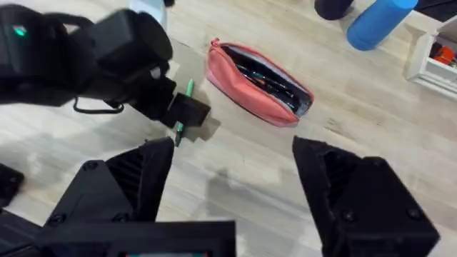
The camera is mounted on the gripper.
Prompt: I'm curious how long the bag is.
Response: 0.225 m

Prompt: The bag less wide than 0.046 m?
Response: no

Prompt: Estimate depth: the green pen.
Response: 0.534 m

